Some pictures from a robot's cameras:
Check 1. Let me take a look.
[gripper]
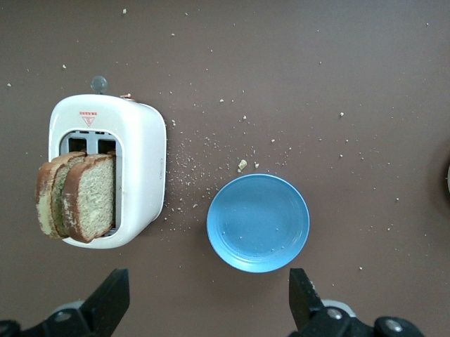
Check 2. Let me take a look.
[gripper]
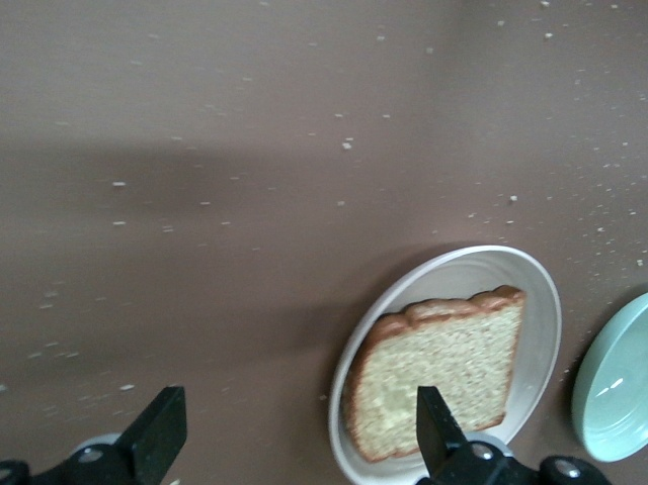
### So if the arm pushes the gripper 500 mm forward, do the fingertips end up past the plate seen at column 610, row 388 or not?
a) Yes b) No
a

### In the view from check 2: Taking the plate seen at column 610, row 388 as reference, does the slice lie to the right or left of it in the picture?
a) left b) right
a

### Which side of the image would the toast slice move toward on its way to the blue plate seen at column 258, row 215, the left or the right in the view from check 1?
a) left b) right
b

